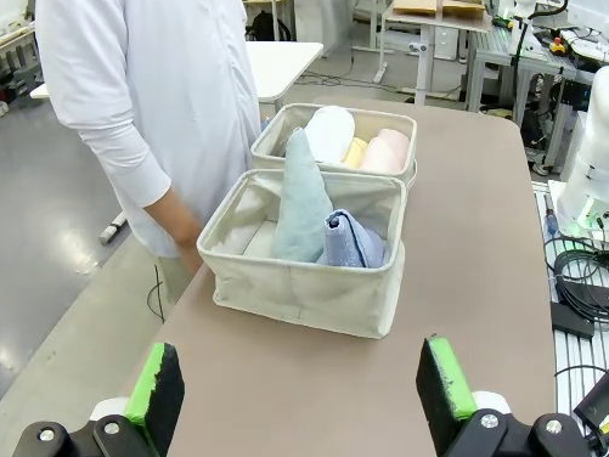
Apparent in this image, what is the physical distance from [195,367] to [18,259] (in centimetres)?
204.0

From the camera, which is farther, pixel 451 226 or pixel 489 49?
pixel 489 49

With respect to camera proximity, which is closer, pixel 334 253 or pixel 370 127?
pixel 334 253

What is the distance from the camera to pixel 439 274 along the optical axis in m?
0.713

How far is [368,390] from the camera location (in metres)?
0.559

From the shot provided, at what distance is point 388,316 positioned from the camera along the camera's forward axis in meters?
0.637

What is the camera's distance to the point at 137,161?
2.222ft

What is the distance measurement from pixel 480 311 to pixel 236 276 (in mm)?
380

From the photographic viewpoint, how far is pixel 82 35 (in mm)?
536

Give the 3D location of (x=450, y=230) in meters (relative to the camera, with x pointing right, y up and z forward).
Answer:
(0.272, -0.003, 0.792)

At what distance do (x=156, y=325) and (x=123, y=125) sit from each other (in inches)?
49.67

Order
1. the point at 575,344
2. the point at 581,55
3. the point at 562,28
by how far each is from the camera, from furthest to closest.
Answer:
1. the point at 562,28
2. the point at 581,55
3. the point at 575,344

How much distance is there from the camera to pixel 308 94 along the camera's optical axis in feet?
11.623

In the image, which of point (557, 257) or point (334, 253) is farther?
point (557, 257)

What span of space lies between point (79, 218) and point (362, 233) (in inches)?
87.16

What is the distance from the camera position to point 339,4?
380.9cm

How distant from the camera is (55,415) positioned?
138.4cm

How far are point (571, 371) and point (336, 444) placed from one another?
50.9 cm

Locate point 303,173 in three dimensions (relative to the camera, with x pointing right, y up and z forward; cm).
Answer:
(-0.2, 8.0, 63.6)

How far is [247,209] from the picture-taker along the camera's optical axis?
76.3 cm

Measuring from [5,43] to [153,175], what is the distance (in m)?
4.292

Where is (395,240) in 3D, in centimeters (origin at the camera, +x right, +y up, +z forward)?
(12.3, -1.5, 58.6)

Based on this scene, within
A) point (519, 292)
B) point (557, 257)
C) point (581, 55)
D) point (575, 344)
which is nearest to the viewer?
point (519, 292)
